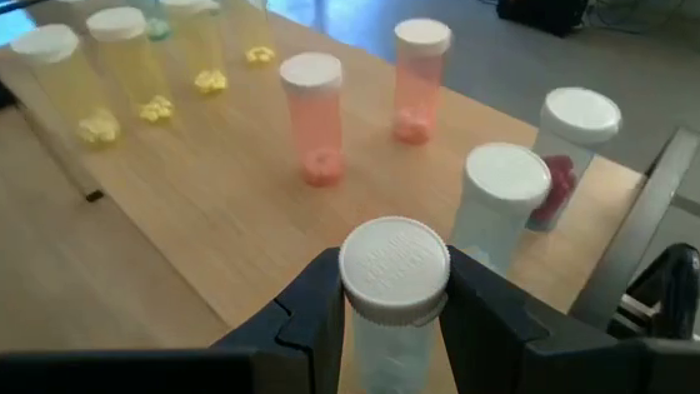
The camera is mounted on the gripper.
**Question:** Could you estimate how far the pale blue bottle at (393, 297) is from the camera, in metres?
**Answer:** 0.088 metres from the camera.

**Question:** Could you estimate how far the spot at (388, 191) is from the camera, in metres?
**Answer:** 0.209 metres from the camera.

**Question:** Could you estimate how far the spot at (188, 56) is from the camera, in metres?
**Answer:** 0.251 metres from the camera.

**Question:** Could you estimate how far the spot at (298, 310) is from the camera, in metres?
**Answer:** 0.070 metres from the camera.

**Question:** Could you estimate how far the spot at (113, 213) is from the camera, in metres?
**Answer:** 0.392 metres from the camera.

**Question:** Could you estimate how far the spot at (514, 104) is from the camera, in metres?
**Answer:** 1.882 metres from the camera.

